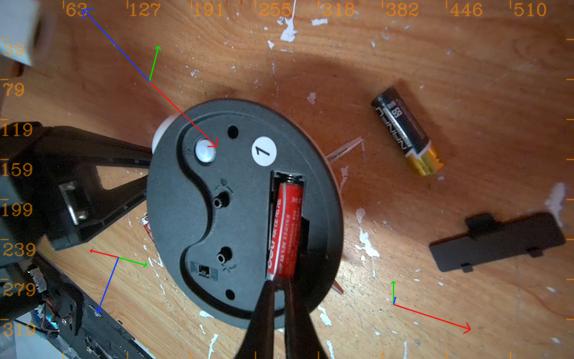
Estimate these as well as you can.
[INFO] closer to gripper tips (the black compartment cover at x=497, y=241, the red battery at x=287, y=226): The red battery
